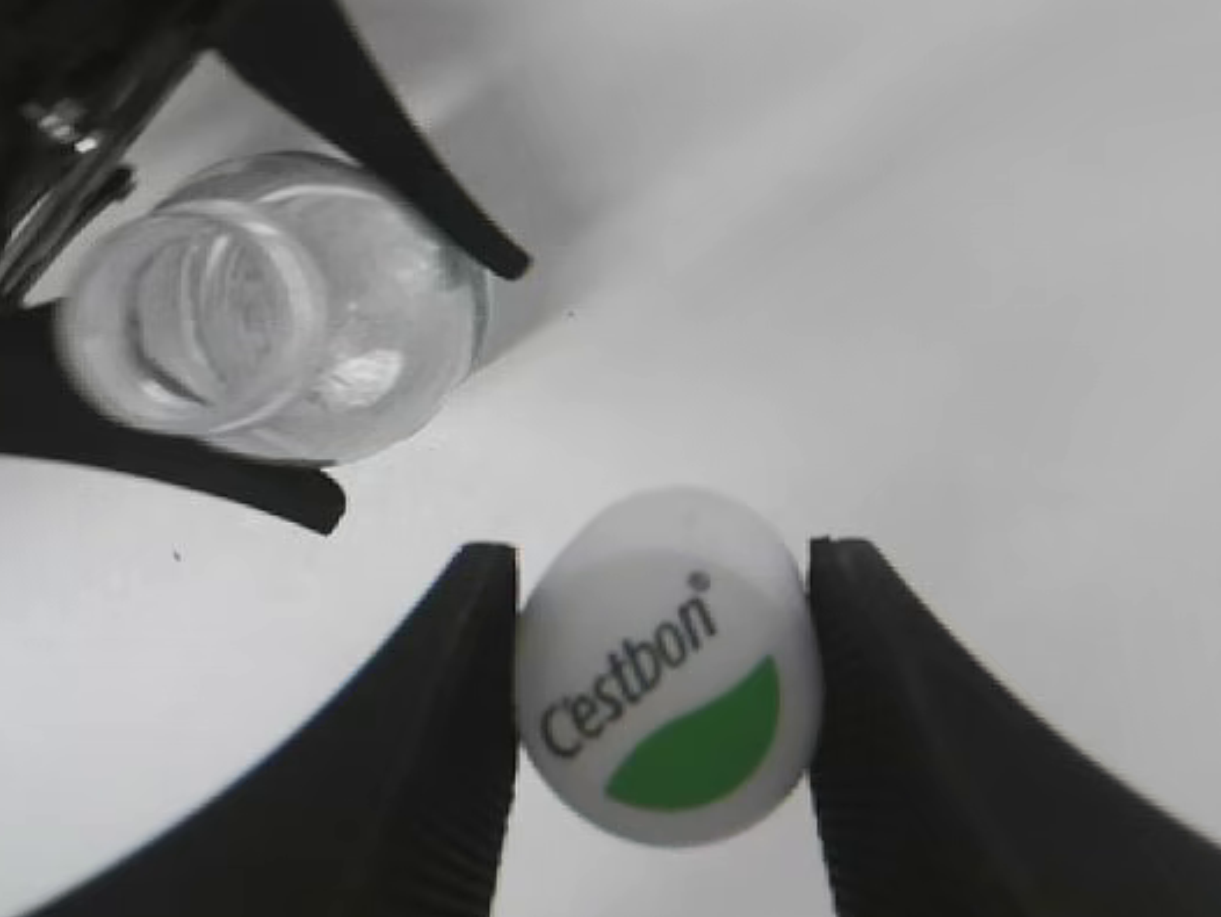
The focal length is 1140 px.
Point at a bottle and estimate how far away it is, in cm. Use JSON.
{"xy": [279, 328], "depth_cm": 15.2}
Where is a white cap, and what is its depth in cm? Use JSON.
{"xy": [669, 667], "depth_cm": 10.6}
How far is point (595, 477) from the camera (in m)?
0.330
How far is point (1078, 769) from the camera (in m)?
0.078
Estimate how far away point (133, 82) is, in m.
0.199
